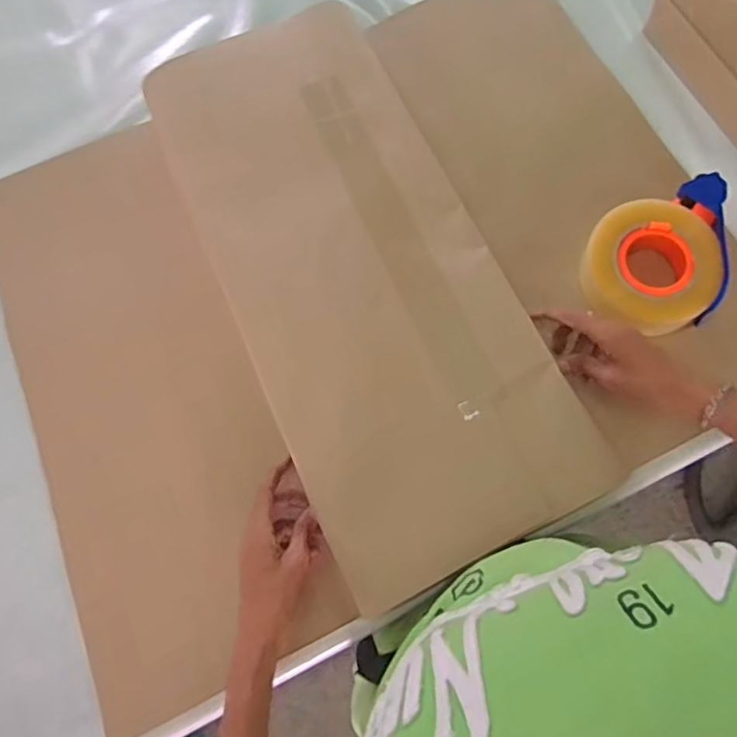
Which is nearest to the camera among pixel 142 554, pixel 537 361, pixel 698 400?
pixel 698 400

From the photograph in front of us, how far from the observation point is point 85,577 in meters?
0.604

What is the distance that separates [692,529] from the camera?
120.7cm

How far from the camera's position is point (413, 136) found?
1.986 ft

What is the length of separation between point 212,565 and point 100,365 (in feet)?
0.718

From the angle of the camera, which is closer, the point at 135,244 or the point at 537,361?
the point at 537,361

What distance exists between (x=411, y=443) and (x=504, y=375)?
0.341ft

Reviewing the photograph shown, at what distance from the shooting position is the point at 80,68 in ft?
2.382

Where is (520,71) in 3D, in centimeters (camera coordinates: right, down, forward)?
(16.5, -32.3, 58.8)

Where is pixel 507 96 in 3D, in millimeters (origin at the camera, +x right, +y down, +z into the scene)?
(151, -297, 593)

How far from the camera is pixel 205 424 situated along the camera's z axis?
59.8cm

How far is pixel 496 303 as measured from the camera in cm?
55.2

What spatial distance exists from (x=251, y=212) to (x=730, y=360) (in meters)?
0.506

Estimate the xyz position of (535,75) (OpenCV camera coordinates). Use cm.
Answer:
(18.0, -31.5, 58.2)

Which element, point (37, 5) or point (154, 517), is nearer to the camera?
point (154, 517)

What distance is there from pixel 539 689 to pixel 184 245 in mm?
503

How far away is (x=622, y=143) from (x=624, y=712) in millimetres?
524

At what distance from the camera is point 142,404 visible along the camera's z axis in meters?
0.604

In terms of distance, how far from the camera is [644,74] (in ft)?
2.088

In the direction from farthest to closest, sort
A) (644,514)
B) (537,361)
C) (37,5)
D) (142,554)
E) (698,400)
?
(644,514) > (37,5) > (142,554) > (537,361) > (698,400)

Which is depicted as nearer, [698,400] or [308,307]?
[698,400]

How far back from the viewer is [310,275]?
23.24 inches

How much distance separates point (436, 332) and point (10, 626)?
47.4 cm
